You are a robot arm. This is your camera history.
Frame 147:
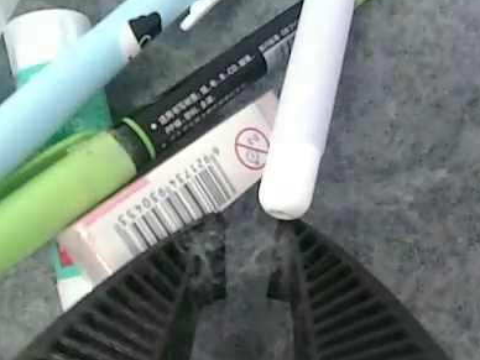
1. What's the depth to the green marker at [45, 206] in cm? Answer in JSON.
{"answer_cm": 12.2}
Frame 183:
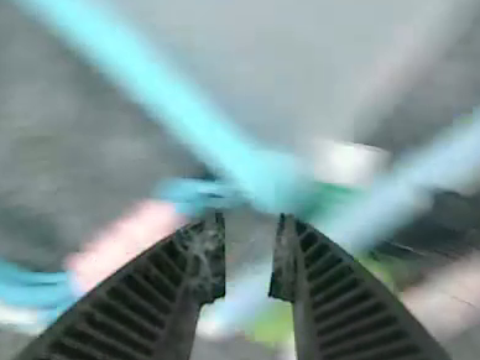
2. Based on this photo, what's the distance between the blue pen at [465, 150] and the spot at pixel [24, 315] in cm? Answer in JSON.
{"answer_cm": 15.3}
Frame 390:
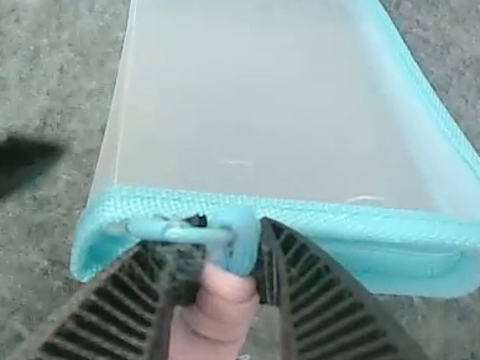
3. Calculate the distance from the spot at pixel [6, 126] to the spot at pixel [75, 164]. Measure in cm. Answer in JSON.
{"answer_cm": 4.1}
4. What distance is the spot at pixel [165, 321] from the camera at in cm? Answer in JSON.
{"answer_cm": 10.5}
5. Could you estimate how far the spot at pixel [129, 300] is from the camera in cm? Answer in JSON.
{"answer_cm": 10.5}
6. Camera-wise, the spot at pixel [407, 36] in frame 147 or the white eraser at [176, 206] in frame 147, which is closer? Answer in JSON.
{"answer": "white eraser at [176, 206] in frame 147"}
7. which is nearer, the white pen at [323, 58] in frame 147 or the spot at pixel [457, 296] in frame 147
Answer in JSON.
{"answer": "white pen at [323, 58] in frame 147"}
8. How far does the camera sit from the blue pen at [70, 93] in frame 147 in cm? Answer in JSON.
{"answer_cm": 12.4}
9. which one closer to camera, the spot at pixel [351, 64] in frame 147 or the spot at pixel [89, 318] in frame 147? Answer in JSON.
{"answer": "spot at pixel [89, 318] in frame 147"}
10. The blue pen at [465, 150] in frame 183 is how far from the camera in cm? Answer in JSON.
{"answer_cm": 18.0}
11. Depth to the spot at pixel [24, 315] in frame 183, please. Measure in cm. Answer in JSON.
{"answer_cm": 19.0}
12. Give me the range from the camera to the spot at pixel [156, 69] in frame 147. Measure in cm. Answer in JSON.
{"answer_cm": 14.8}
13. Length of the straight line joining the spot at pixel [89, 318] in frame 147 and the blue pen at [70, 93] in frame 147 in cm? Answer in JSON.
{"answer_cm": 5.1}
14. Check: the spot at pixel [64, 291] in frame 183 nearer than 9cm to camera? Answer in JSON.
{"answer": false}
